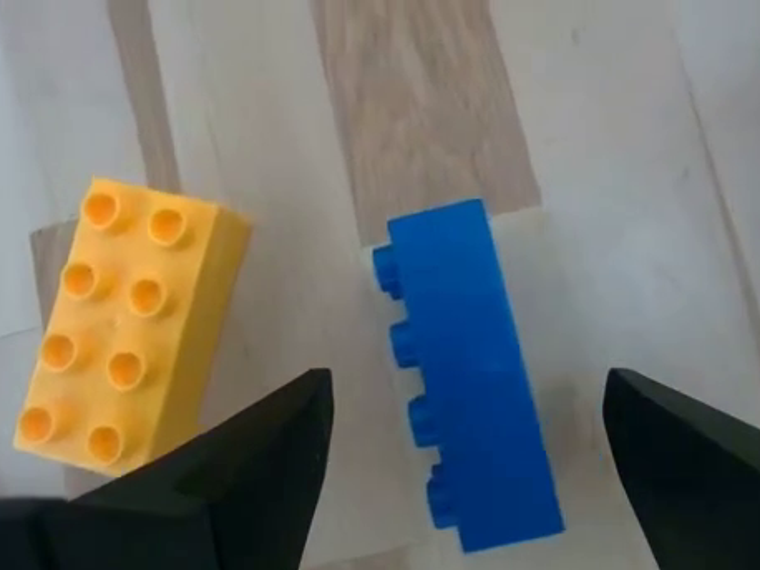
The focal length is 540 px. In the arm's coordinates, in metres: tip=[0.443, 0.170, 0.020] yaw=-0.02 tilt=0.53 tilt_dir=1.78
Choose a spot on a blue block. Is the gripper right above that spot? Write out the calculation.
Blue block: at (470, 398)
Where the gripper would land: (473, 392)
Gap right in the picture ≈ -0.001 m
Gap up in the picture ≈ -0.001 m
Picture right, in the arm's axes = (cos(yaw), sin(yaw)) = (cos(-0.02), sin(-0.02)) = (1.000, -0.020)
Picture up, in the arm's axes = (-sin(yaw), cos(yaw)) = (0.020, 1.000)
Move = gap right × picture right + gap up × picture up = -0.001 × (1.000, -0.020) + (-0.001) × (0.020, 1.000) = (-0.001, -0.001) m
Goal = tip + move = (0.443, 0.170) + (-0.001, -0.001) = (0.442, 0.169) m
Distance to move = √((-0.001)² + (-0.001)²) = 0.001 m
Lined up (within 0.02 m)? 0.001 < 0.02, so yes
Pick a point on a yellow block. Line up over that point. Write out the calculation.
Yellow block: at (128, 323)
Where the gripper would land: (473, 392)
Gap right in the picture ≈ -0.075 m
Gap up in the picture ≈ 0.014 m
Picture right, in the arm's axes = (cos(yaw), sin(yaw)) = (cos(-0.02), sin(-0.02)) = (1.000, -0.020)
Picture up, in the arm's axes = (-sin(yaw), cos(yaw)) = (0.020, 1.000)
Move = gap right × picture right + gap up × picture up = -0.075 × (1.000, -0.020) + 0.014 × (0.020, 1.000) = (-0.075, 0.015) m
Goal = tip + move = (0.443, 0.170) + (-0.075, 0.015) = (0.368, 0.185) m
Distance to move = √((-0.075)² + 0.015²) = 0.076 m
Lined up to begin with (within 0.02 m)? 0.076 ≥ 0.02, so no
